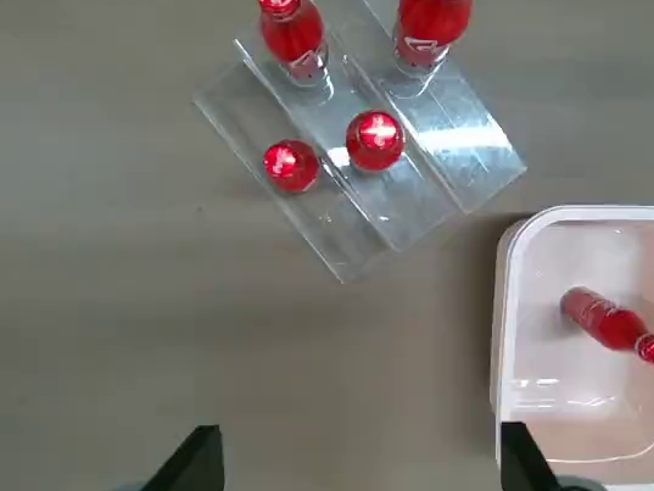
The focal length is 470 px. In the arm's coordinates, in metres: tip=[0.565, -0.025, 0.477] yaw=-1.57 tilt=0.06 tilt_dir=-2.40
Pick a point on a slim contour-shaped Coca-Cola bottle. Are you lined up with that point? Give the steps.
Slim contour-shaped Coca-Cola bottle: pixel (434, 10)
Spot straight below the gripper: (372, 247)
Offset right in the picture: about 0.044 m
Offset up in the picture: about 0.192 m
Picture right, in the arm's axes = (cos(yaw), sin(yaw)) = (cos(-1.57), sin(-1.57)) = (0.001, -1.000)
Picture up, in the arm's axes = (-sin(yaw), cos(yaw)) = (1.000, 0.001)
Move = offset right * picture right + offset up * picture up = 0.044 * (0.001, -1.000) + 0.192 * (1.000, 0.001) = (0.192, -0.044) m
Goal = tip + move = (0.565, -0.025) + (0.192, -0.044) = (0.757, -0.069) m
Distance to move = sqrt(0.192^2 + (-0.044)^2) = 0.197 m
Lined up (within 0.02 m)? 0.197 >= 0.02, so no
